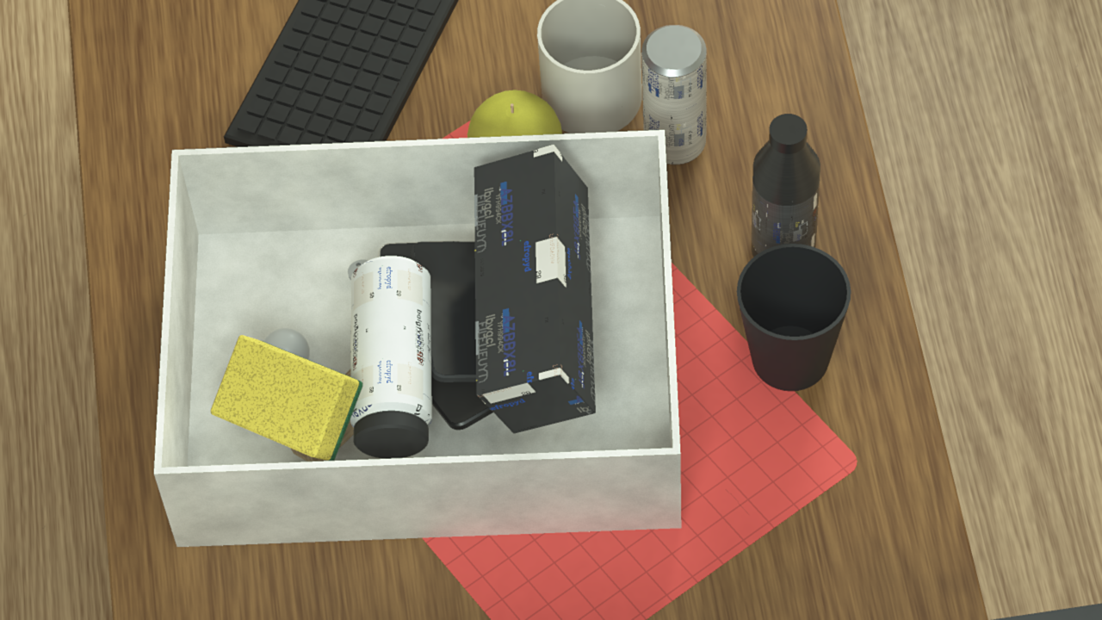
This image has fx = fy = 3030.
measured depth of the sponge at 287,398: 7.7 feet
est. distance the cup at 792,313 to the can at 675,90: 0.7 feet
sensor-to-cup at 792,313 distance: 8.1 feet
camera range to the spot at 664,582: 7.8 feet
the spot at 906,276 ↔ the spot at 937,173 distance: 0.5 feet
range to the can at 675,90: 8.2 feet
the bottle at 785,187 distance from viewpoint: 7.9 feet
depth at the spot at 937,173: 11.0 feet
